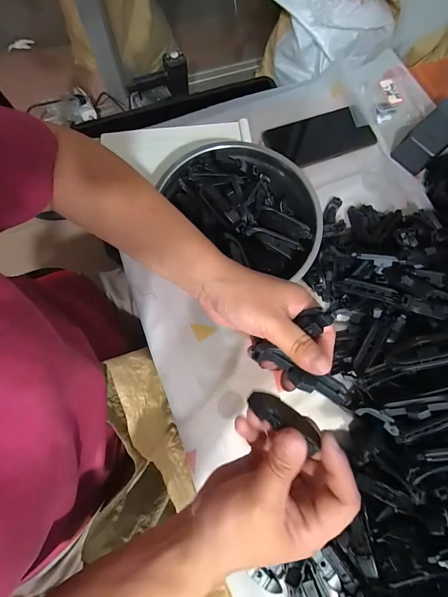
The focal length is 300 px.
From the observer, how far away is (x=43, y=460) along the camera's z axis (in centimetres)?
22.5

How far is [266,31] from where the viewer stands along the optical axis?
1064 mm

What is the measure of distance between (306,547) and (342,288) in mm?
261

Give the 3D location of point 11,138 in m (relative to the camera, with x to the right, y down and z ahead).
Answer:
(-0.153, -0.116, 0.213)

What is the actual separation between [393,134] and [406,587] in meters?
0.578

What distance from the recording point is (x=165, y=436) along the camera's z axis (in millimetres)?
359

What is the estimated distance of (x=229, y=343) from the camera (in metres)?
0.378

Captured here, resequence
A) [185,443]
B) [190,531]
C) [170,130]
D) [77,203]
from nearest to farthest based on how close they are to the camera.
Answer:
1. [190,531]
2. [77,203]
3. [185,443]
4. [170,130]

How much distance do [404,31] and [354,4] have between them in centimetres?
17.6

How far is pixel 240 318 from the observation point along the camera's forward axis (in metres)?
0.226

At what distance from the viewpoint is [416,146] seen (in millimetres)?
414

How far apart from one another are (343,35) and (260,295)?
3.345 feet

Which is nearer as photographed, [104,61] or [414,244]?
[414,244]

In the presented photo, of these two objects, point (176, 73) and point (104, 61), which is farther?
point (104, 61)

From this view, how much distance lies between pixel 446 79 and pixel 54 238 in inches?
43.98

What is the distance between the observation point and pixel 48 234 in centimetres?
100.9

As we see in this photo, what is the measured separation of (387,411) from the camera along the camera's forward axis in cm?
32.0

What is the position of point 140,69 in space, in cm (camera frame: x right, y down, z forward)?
(-32.8, -90.9, 113.5)

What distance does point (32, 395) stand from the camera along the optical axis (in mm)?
212

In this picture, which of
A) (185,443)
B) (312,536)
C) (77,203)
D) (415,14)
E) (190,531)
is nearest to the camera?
(312,536)

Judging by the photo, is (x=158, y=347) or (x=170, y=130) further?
(x=170, y=130)

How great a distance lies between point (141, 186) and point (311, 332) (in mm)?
194

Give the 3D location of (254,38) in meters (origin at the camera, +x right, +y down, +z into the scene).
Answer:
(0.123, -1.039, 1.126)
